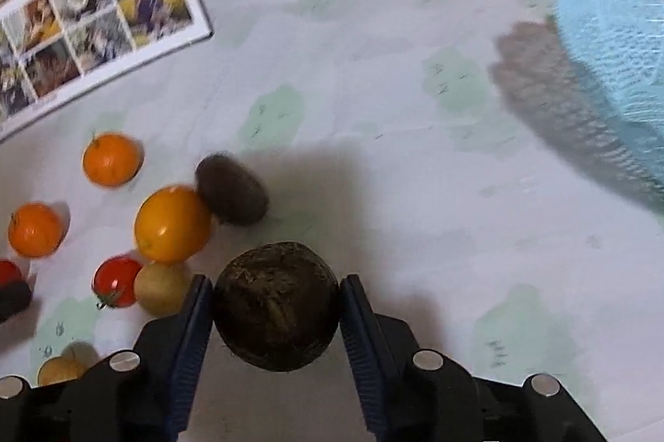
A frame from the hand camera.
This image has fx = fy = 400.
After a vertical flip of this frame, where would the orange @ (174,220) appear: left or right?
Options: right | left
left
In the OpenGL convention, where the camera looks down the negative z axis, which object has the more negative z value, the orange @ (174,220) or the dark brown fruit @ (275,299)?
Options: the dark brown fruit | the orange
the orange
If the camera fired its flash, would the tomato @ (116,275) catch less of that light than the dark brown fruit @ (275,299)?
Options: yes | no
yes
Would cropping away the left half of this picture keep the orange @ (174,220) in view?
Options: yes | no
no
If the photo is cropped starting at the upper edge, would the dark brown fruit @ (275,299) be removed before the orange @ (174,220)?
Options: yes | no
no
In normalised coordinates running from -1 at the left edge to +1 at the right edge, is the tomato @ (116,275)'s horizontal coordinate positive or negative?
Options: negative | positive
negative
